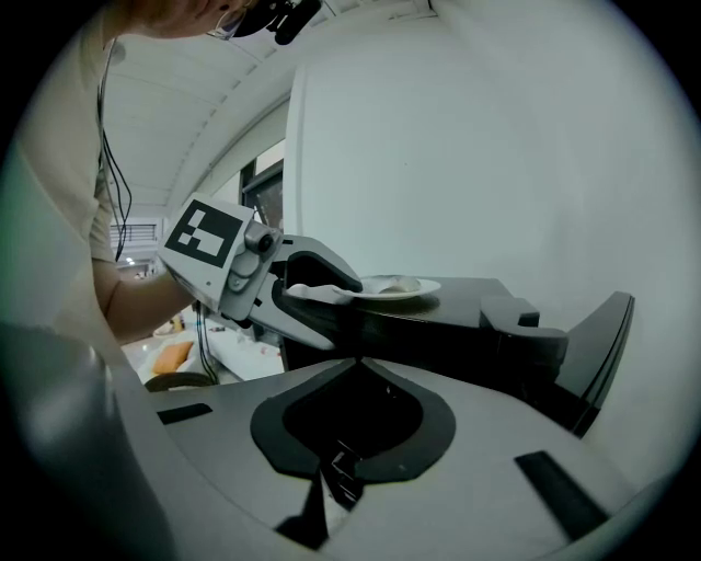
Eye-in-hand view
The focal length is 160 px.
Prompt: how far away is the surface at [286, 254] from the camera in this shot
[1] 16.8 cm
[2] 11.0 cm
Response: 1

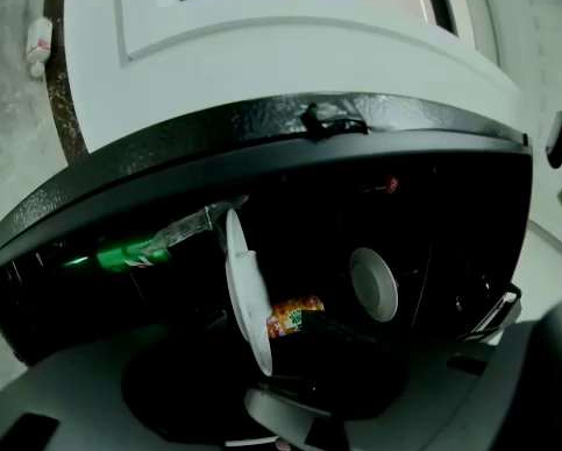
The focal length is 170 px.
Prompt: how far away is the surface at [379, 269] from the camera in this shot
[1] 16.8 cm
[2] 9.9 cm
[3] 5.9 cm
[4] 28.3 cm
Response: 4

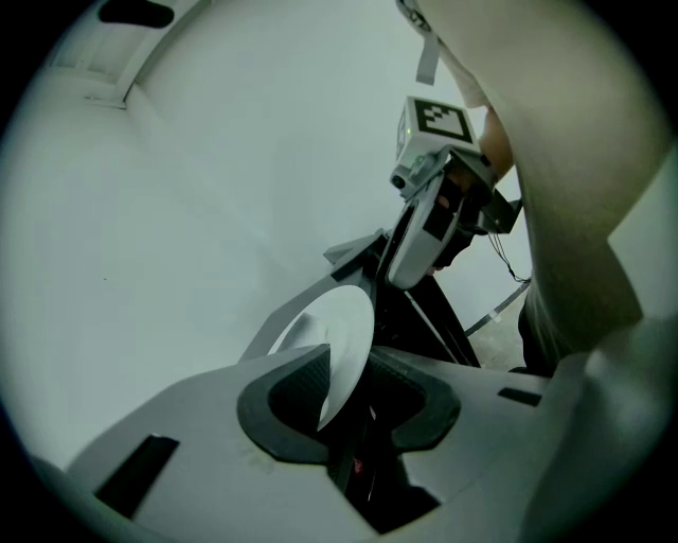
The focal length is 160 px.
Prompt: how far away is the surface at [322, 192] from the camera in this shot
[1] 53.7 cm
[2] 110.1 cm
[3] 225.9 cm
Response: 1

